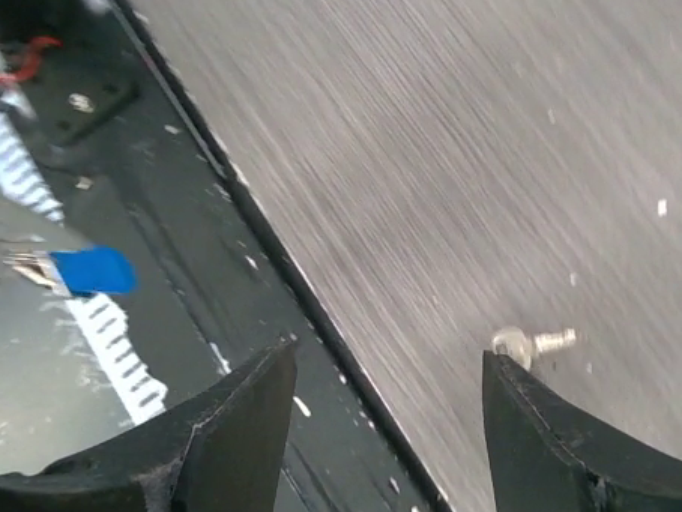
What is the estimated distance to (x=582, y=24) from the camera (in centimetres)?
33.6

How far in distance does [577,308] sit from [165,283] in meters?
0.246

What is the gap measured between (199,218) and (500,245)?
186 mm

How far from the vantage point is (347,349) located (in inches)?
13.57

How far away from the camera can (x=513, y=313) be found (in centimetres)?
32.0

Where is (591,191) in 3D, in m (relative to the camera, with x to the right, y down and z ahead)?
(0.140, -0.036, 0.320)

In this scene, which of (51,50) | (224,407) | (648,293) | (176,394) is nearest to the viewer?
(224,407)

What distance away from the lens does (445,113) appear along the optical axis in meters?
0.349

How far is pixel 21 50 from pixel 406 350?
324mm

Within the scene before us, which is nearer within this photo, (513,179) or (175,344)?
(513,179)

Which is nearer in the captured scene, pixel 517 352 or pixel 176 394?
pixel 517 352

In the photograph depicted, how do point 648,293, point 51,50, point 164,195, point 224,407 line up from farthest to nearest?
point 51,50, point 164,195, point 648,293, point 224,407

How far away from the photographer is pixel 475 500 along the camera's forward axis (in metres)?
0.310

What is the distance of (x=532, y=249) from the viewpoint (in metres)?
0.323

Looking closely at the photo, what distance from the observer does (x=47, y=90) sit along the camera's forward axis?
0.417 metres

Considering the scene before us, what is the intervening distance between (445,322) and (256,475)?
231 millimetres

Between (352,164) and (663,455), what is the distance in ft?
0.973

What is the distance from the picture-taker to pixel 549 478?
81 mm

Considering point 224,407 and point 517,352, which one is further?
point 517,352

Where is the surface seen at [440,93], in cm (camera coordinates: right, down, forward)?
(6.0, -9.6, 35.2)

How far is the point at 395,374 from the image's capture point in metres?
0.332

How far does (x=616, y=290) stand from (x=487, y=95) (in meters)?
0.135

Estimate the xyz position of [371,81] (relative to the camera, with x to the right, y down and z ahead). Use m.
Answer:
(0.019, -0.105, 0.364)
